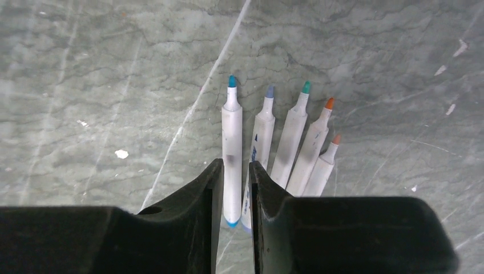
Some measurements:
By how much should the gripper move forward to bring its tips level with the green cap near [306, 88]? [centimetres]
3.6 centimetres
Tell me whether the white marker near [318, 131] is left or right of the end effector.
Right
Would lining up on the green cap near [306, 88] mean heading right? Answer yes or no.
Yes
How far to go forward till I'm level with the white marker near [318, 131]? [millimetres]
23 millimetres
